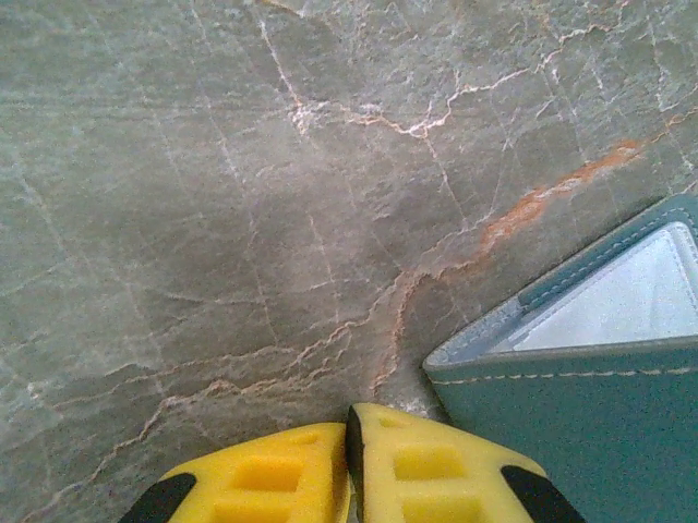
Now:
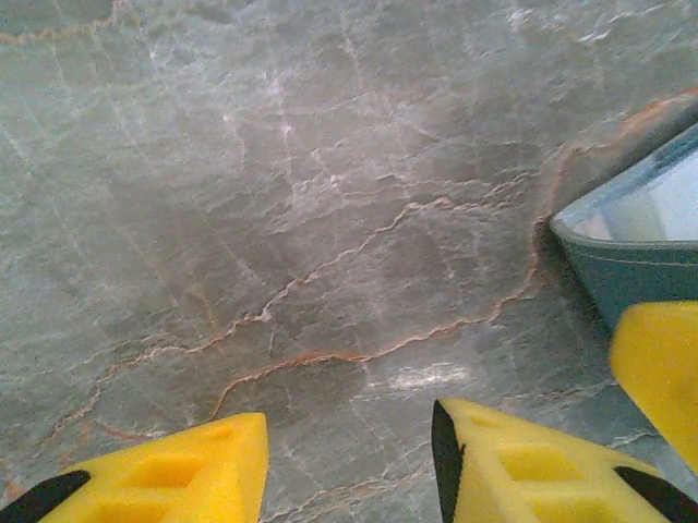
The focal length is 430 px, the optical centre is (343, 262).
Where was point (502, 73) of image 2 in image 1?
[292, 194]
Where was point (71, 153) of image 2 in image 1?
out of view
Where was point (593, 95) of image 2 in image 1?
[438, 201]
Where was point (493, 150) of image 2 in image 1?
[292, 302]
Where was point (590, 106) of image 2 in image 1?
[435, 216]
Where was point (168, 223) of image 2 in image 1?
out of view
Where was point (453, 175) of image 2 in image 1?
[232, 347]
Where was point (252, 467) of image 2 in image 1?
on the gripper
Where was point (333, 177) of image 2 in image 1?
[32, 384]
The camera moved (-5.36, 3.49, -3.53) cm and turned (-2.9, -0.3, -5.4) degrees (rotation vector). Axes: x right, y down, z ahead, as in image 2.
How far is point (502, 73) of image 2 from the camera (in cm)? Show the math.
Same point in image 1: (292, 194)
Lens distortion: small
Without the rotation = (292, 194) rotated by (2.9, 0.3, 5.4) degrees = (302, 167)
Disparity in x = 302 - 502 = -200 px
Pixels from centre = 302 - 343 = -41 px
Depth = (focal length * move right - pixels from centre * move ahead) / disparity = (430 * (-5.36) - (-41) * (-3.53)) / (-200) = (-2304.8 - 144.73) / (-200) = -2449.53 / (-200) = 12.2 cm
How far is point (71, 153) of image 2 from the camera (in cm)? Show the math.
Same point in image 1: out of view, so can't triangulate
Depth by eye ≈ 9.5 cm
